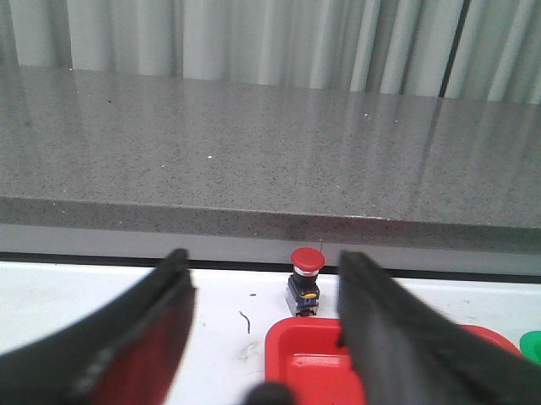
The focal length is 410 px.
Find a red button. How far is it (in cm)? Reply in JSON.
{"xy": [308, 259], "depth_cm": 46.7}
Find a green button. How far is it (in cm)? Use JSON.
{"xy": [527, 342], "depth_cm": 44.0}
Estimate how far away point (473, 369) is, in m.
0.066
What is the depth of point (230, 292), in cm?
51.9
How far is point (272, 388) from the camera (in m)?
0.358
